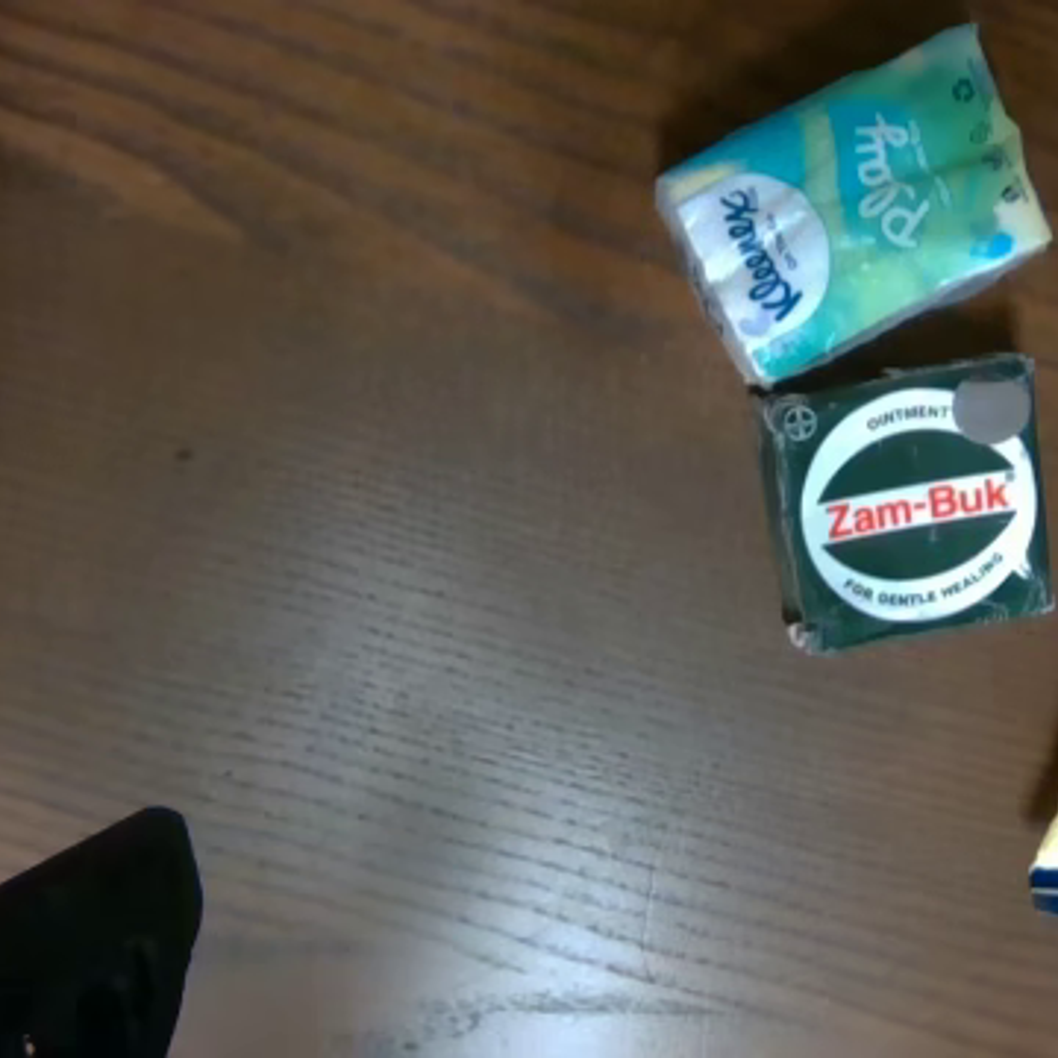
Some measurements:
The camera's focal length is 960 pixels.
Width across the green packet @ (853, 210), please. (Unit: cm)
5.0 centimeters.
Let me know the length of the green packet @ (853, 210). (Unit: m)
0.076 meters.
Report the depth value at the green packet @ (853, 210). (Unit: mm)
203 millimeters.
